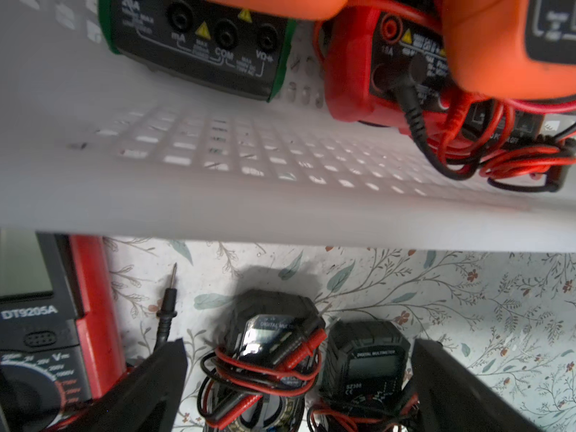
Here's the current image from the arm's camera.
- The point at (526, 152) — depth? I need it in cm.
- 11.2 cm
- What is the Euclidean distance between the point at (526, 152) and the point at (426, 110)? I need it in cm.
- 5.0 cm
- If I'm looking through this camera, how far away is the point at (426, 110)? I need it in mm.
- 119 mm
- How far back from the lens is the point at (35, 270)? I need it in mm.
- 112 mm
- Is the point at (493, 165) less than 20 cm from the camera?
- yep
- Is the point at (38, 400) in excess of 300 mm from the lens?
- nope
